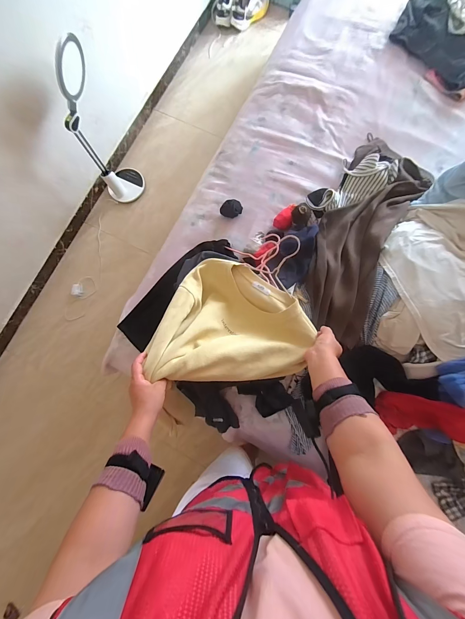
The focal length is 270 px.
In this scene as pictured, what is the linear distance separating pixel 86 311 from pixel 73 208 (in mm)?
528

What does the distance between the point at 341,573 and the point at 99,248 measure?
1.555 metres

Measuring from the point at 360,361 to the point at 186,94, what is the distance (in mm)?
1658

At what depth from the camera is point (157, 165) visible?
1427mm

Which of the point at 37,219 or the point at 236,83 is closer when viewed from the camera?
the point at 37,219

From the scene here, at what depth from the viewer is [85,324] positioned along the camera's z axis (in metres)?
1.460

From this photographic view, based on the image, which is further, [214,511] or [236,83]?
[236,83]

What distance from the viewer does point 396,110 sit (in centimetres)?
93.0

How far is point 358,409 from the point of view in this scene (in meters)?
0.425

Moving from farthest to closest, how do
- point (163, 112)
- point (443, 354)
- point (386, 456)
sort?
point (163, 112) → point (443, 354) → point (386, 456)

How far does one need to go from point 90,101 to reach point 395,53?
1204 mm

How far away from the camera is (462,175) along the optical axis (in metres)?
0.728

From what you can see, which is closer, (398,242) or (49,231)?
(398,242)

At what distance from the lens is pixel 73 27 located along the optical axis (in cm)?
95.8

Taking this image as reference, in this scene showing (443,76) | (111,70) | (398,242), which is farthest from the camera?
(111,70)

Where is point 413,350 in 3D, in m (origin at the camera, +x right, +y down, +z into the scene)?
(0.458, 0.105, 0.673)

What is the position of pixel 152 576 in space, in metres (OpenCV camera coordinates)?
(-0.073, 0.245, 0.243)

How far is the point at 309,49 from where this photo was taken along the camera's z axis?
0.972 m

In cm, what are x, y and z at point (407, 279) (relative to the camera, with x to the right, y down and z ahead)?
(45.2, -7.6, 68.4)

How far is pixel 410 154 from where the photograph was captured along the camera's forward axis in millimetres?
908

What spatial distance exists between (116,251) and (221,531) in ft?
4.747

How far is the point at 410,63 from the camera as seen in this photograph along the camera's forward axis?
93.4 cm

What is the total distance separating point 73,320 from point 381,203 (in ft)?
4.926
